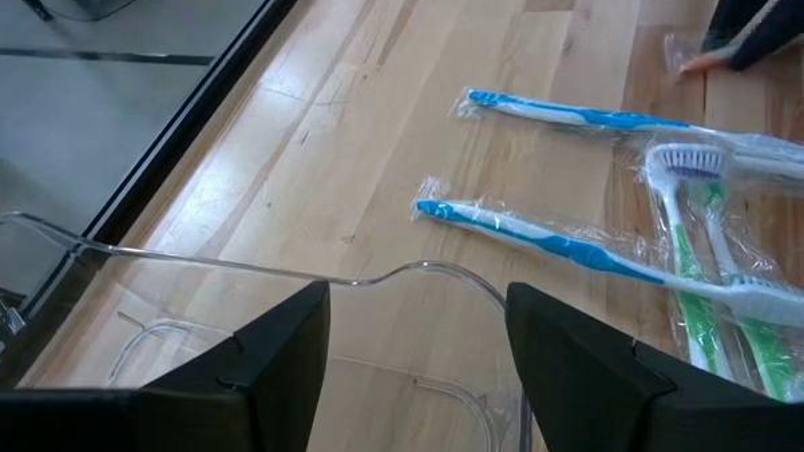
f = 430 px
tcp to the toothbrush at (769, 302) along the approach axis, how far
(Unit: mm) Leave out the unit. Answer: 50
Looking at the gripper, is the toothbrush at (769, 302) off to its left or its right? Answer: right
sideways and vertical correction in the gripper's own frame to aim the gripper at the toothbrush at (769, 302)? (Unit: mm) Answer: 140 to the right, 25 down
